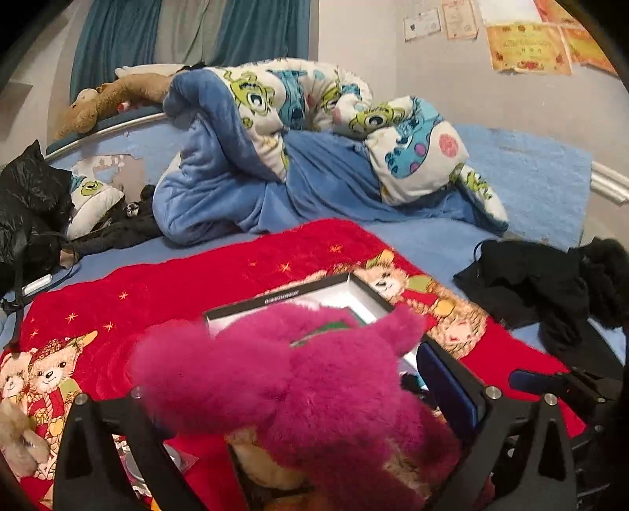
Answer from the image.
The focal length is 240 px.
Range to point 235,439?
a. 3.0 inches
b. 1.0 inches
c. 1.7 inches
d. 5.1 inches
d.
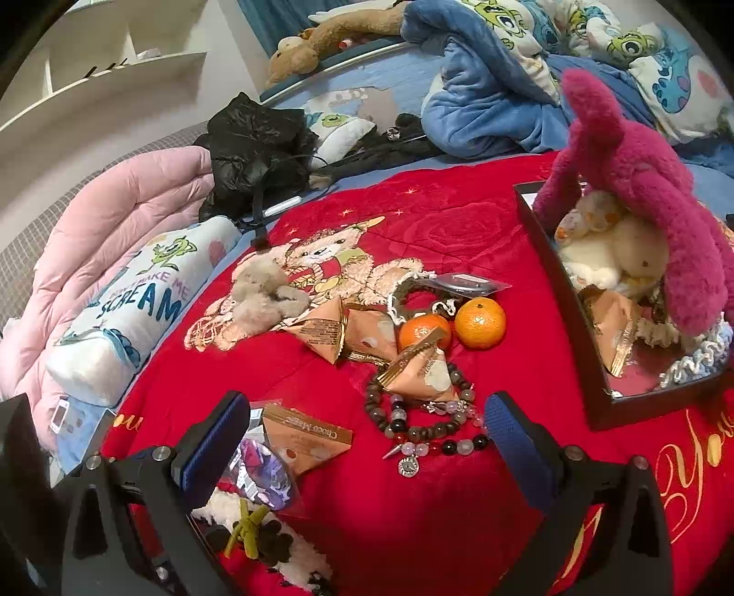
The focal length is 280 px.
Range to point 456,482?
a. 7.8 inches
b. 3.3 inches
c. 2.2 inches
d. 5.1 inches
d.
